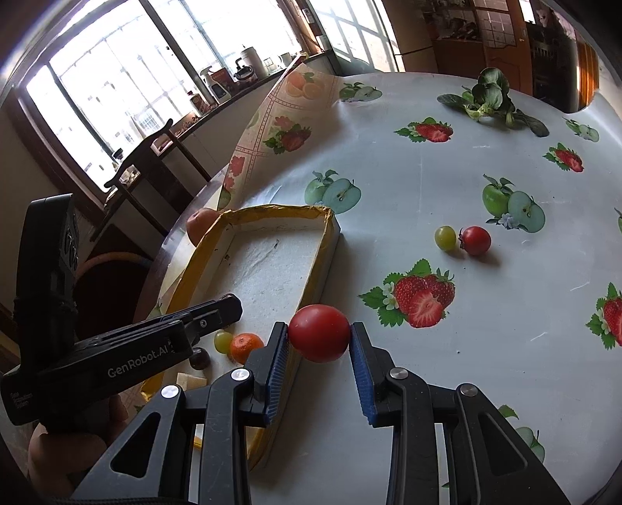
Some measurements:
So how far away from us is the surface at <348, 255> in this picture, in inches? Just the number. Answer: 11
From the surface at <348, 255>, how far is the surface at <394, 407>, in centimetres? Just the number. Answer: 22
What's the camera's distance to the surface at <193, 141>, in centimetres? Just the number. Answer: 101
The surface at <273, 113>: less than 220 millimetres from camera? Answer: No
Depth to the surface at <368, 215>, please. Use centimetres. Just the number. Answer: 29
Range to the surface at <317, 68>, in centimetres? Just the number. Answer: 123
